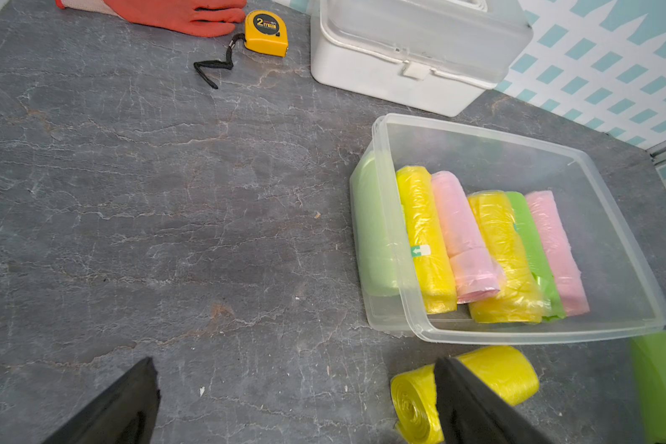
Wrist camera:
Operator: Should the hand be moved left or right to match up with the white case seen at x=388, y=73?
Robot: Right.
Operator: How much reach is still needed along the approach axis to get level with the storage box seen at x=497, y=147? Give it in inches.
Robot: ~10.2 inches.
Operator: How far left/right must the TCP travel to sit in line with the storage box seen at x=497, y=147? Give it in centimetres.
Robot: Right 23.4 centimetres.
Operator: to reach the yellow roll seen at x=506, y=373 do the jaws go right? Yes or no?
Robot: Yes.
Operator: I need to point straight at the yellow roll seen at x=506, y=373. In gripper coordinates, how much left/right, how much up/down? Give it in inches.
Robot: Right 7.6 inches / down 5.7 inches.
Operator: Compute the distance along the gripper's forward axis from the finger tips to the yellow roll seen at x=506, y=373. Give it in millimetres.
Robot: ~106 millimetres.
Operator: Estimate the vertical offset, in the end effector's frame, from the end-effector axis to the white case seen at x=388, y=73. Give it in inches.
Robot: Up 3.1 inches.
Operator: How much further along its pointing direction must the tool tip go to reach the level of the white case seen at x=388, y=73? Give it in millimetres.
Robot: ~357 millimetres.
